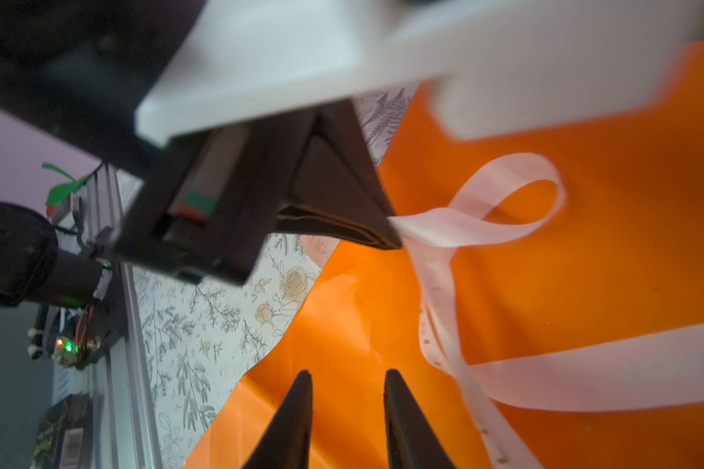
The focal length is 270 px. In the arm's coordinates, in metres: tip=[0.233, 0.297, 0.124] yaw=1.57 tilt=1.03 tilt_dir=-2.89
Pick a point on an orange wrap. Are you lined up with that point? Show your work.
Orange wrap: at (625, 268)
Spot straight below the gripper: (395, 390)
Gap right in the picture ≈ 0.123 m
Gap up in the picture ≈ 0.048 m
Picture right, in the arm's axes = (cos(yaw), sin(yaw)) = (cos(1.57), sin(1.57)) = (0.001, 1.000)
Picture up, in the arm's axes = (-sin(yaw), cos(yaw)) = (-1.000, 0.001)
Move = gap right * picture right + gap up * picture up = 0.123 * (0.001, 1.000) + 0.048 * (-1.000, 0.001) = (-0.048, 0.123) m
New position = tip + move = (0.233, 0.297) + (-0.048, 0.123) = (0.185, 0.420) m
Distance to move = sqrt((-0.048)^2 + 0.123^2) = 0.132 m
Lined up (within 0.02 m)? 0.132 >= 0.02, so no
